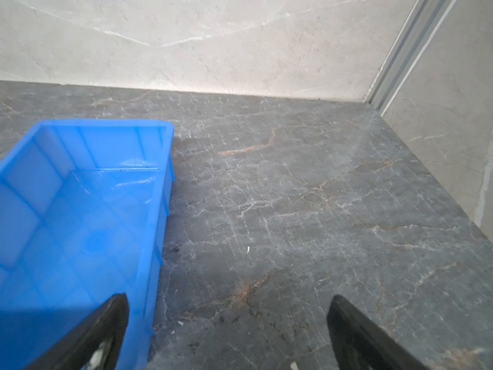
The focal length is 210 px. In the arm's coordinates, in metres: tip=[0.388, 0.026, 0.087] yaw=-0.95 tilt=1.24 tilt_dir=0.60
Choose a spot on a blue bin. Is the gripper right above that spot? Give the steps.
Blue bin: pixel (55, 233)
Where the gripper would land: (221, 338)
Offset right in the picture ≈ -0.154 m
Offset up in the picture ≈ 0.075 m
Picture right, in the arm's axes = (cos(yaw), sin(yaw)) = (cos(-0.95), sin(-0.95)) = (0.582, -0.813)
Picture up, in the arm's axes = (-sin(yaw), cos(yaw)) = (0.813, 0.582)
Move = offset right × picture right + offset up × picture up = -0.154 × (0.582, -0.813) + 0.075 × (0.813, 0.582) = (-0.029, 0.169) m
New position = tip + move = (0.388, 0.026) + (-0.029, 0.169) = (0.359, 0.195) m
Distance to move = √((-0.029)² + 0.169²) = 0.171 m
Lined up (within 0.02 m)? 0.171 ≥ 0.02, so no
